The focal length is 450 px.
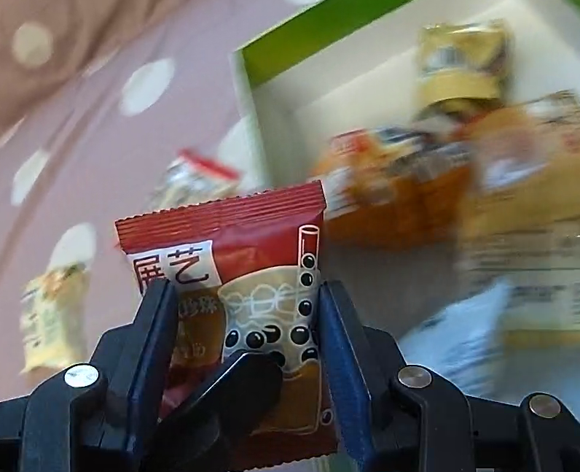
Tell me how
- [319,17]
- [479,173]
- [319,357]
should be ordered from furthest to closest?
[319,17], [479,173], [319,357]

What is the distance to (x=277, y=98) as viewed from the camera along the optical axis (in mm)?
298

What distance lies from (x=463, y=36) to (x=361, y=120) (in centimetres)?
9.1

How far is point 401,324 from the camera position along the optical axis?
0.215 m

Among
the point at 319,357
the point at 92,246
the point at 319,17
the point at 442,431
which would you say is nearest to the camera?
the point at 442,431

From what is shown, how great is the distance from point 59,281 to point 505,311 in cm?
32.2

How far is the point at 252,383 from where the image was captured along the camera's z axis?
4.06 inches

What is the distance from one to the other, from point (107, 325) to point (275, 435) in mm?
235

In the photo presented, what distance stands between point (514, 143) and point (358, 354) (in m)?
0.148

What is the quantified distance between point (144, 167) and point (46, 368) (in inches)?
7.57

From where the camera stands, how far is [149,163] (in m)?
0.370

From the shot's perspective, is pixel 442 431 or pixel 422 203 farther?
pixel 422 203

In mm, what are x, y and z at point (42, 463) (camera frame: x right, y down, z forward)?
(-36, 36, 55)

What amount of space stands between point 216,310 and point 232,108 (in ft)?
0.858

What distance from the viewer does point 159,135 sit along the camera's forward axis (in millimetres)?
380

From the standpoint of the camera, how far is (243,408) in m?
0.100

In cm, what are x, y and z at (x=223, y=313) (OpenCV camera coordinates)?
(-1.7, 2.1, 11.9)

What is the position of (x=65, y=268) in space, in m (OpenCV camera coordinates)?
(-0.187, 0.032, 0.346)

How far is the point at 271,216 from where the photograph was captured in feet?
0.409

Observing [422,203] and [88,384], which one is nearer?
[88,384]

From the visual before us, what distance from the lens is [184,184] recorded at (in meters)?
0.326

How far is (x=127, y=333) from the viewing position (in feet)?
0.306
